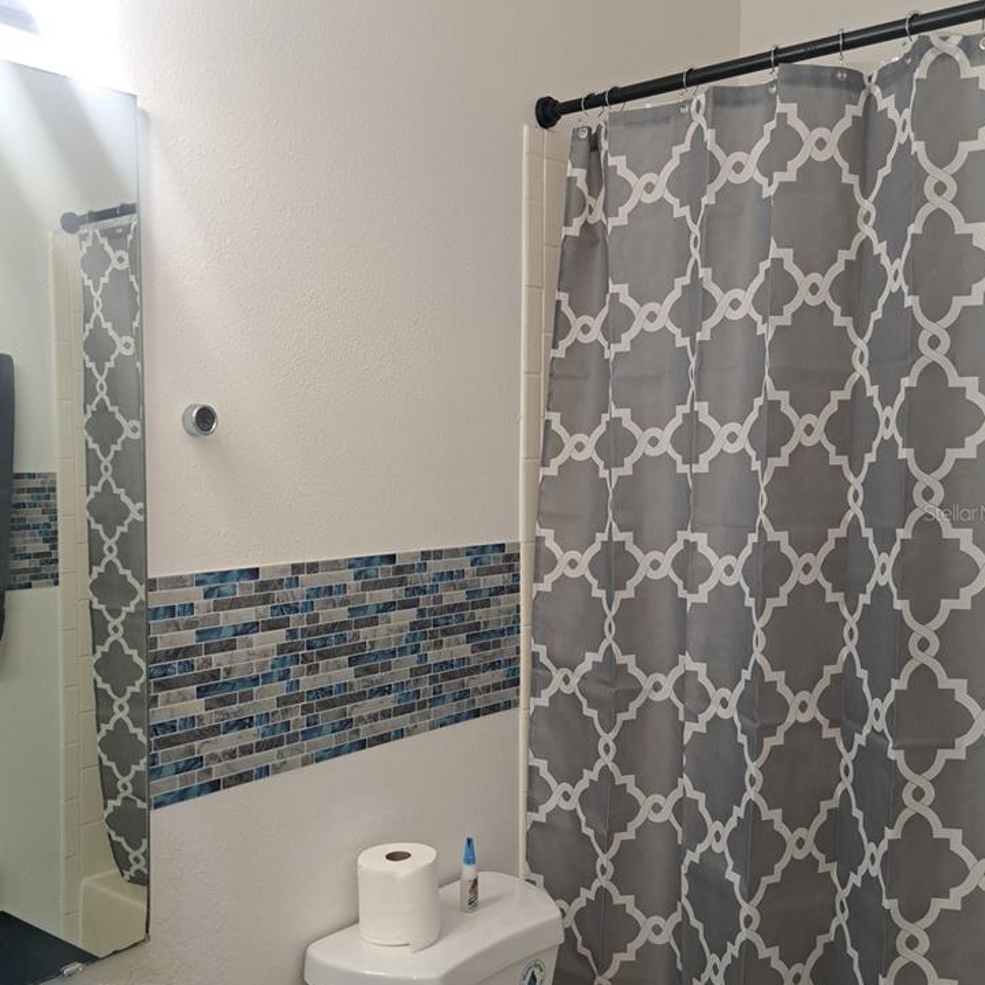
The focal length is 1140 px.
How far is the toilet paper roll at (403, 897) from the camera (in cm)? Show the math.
Endpoints: (398, 842), (398, 947)
True size: about 15.3 cm
Size in the image = 947 - 842 = 105 px
Distance = focal length * true size / size in the image = 1140 * 15.3 / 105 = 166.1 cm
